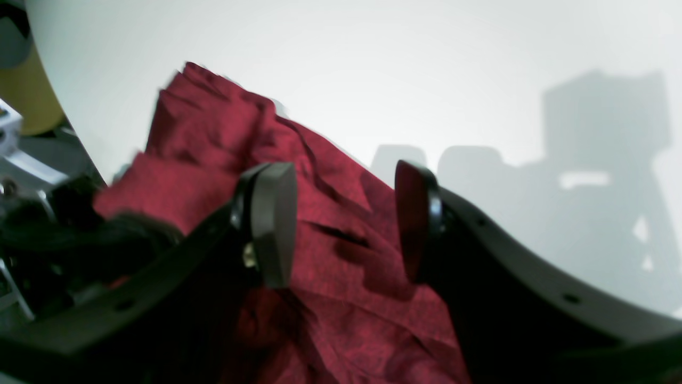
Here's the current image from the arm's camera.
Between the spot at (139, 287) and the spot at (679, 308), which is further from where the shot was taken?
The spot at (679, 308), by depth.
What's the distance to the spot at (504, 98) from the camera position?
Around 0.171 metres.
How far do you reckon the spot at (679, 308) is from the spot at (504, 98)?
~0.133 metres
